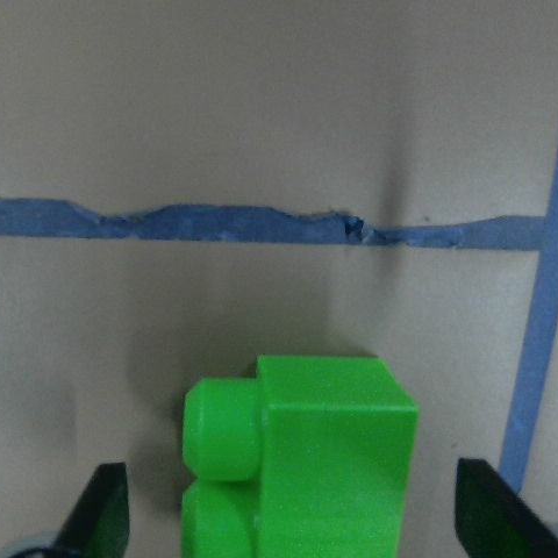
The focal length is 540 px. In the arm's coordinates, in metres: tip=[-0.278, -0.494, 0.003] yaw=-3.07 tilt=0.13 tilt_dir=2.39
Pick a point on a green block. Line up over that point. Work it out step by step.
Green block: at (297, 450)
Going straight down, the gripper lands at: (288, 473)
Error right in the picture ≈ -0.002 m
Error up in the picture ≈ 0.022 m
Picture right, in the arm's axes = (cos(yaw), sin(yaw)) = (cos(-3.07), sin(-3.07)) = (-0.997, -0.072)
Picture up, in the arm's axes = (-sin(yaw), cos(yaw)) = (0.072, -0.997)
Move = error right * picture right + error up * picture up = -0.002 * (-0.997, -0.072) + 0.022 * (0.072, -0.997) = (0.004, -0.022) m
Goal = tip + move = (-0.278, -0.494) + (0.004, -0.022) = (-0.274, -0.516) m
Distance to move = sqrt(0.004^2 + (-0.022)^2) = 0.022 m
Lined up to begin with (within 0.02 m)? 0.022 >= 0.02, so no
